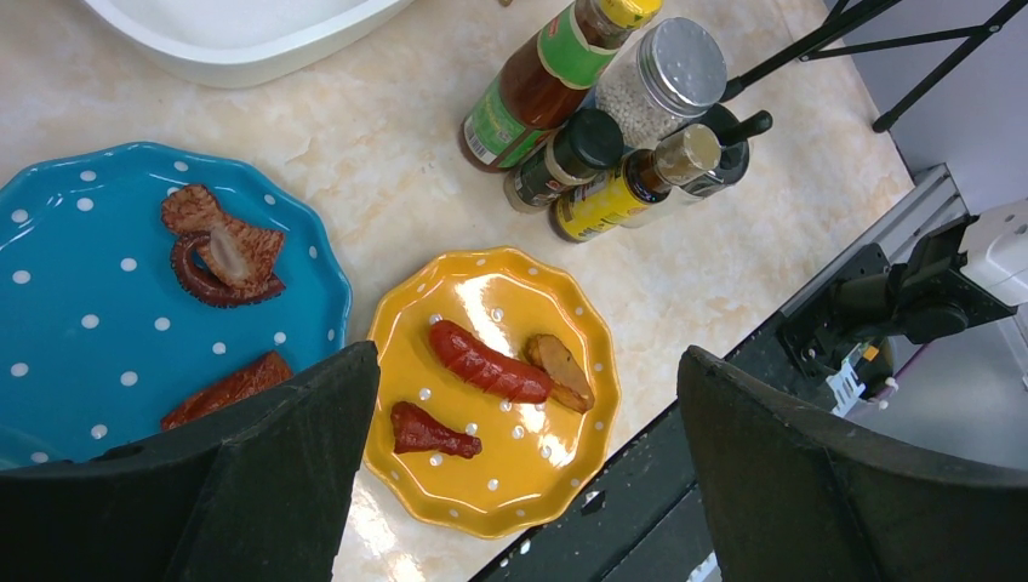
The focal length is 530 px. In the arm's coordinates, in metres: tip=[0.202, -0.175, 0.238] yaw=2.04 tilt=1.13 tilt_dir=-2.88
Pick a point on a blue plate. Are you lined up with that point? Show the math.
Blue plate: pixel (115, 344)
Spot straight below the gripper: (390, 385)
Error right in the image ≈ -0.151 m
Error up in the image ≈ 0.020 m
Image right, in the arm's axes = (cos(yaw), sin(yaw)) = (cos(2.04), sin(2.04)) = (-0.452, 0.892)
Image up, in the arm's axes = (-sin(yaw), cos(yaw)) = (-0.892, -0.452)
Move = error right * image right + error up * image up = -0.151 * (-0.452, 0.892) + 0.020 * (-0.892, -0.452) = (0.050, -0.144) m
New position = tip + move = (0.202, -0.175) + (0.050, -0.144) = (0.252, -0.319) m
Distance to move = sqrt(0.050^2 + (-0.144)^2) = 0.152 m
Lined up (within 0.02 m)? 0.152 >= 0.02, so no
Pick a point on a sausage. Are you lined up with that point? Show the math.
Sausage: pixel (501, 375)
Spot straight below the gripper: (390, 385)
Error right in the image ≈ 0.068 m
Error up in the image ≈ 0.007 m
Image right, in the arm's axes = (cos(yaw), sin(yaw)) = (cos(2.04), sin(2.04)) = (-0.452, 0.892)
Image up, in the arm's axes = (-sin(yaw), cos(yaw)) = (-0.892, -0.452)
Move = error right * image right + error up * image up = 0.068 * (-0.452, 0.892) + 0.007 * (-0.892, -0.452) = (-0.037, 0.057) m
New position = tip + move = (0.202, -0.175) + (-0.037, 0.057) = (0.165, -0.118) m
Distance to move = sqrt((-0.037)^2 + 0.057^2) = 0.068 m
Lined up (within 0.02 m)? 0.068 >= 0.02, so no
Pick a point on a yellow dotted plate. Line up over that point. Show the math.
Yellow dotted plate: pixel (512, 300)
Spot straight below the gripper: (390, 385)
Error right in the image ≈ 0.086 m
Error up in the image ≈ 0.064 m
Image right, in the arm's axes = (cos(yaw), sin(yaw)) = (cos(2.04), sin(2.04)) = (-0.452, 0.892)
Image up, in the arm's axes = (-sin(yaw), cos(yaw)) = (-0.892, -0.452)
Move = error right * image right + error up * image up = 0.086 * (-0.452, 0.892) + 0.064 * (-0.892, -0.452) = (-0.096, 0.048) m
New position = tip + move = (0.202, -0.175) + (-0.096, 0.048) = (0.106, -0.127) m
Distance to move = sqrt((-0.096)^2 + 0.048^2) = 0.107 m
Lined up before moving (within 0.02 m)? 0.107 >= 0.02, so no
